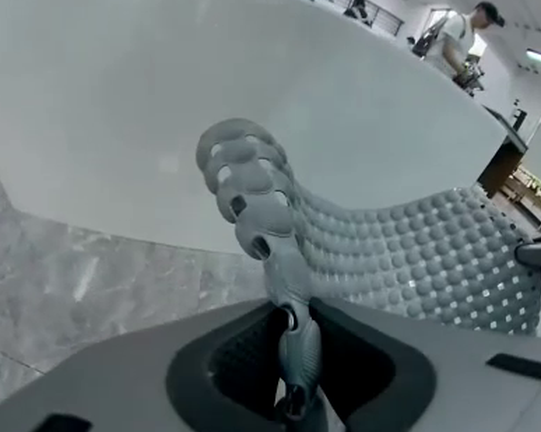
Q1. How far back from the lens is pixel (227, 81)? No need to be exact.
A1. roughly 11 in

Q2. How far back from the lens is pixel (215, 287)? No need to be exact.
A2. roughly 19 in

Q3. How far back from the lens is pixel (130, 220)? No need to be exact.
A3. roughly 18 in

Q4. How far back from the lens is pixel (171, 146)? No need to be exact.
A4. roughly 14 in

Q5. How far back from the lens is pixel (199, 66)? No need to be exact.
A5. roughly 11 in

Q6. How far back from the lens is pixel (116, 292)? No need to be exact.
A6. roughly 16 in

Q7. What's the camera's distance to pixel (404, 16)? No need to be exact.
A7. roughly 156 in

Q8. Judging from the image, how far is pixel (199, 66) from pixel (404, 16)? No need to be exact.
A8. roughly 315 in

